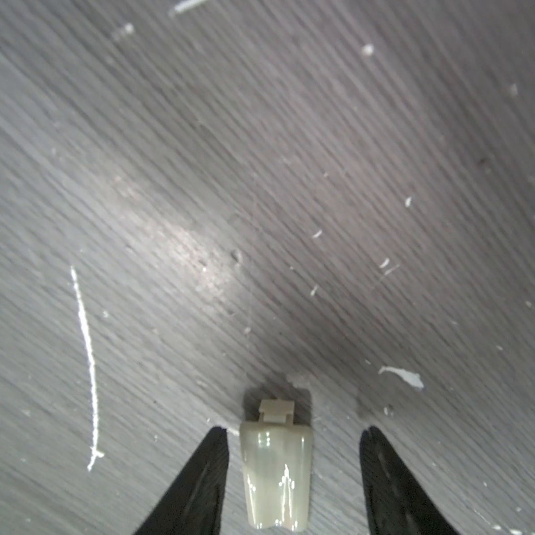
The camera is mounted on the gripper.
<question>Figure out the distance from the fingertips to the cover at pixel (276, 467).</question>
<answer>about 12 mm</answer>
